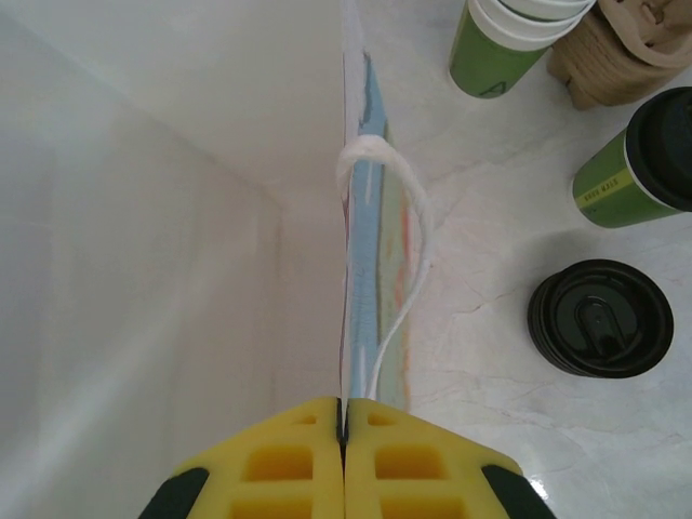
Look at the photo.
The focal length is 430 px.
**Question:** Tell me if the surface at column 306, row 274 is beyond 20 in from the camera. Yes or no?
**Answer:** No

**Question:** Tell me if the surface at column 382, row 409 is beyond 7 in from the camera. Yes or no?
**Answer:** No

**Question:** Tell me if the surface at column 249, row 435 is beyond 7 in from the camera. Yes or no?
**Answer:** No

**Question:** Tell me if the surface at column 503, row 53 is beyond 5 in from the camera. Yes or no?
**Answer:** Yes

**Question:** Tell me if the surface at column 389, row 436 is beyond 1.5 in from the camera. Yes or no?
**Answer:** Yes

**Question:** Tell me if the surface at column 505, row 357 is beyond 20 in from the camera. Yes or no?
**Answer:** No

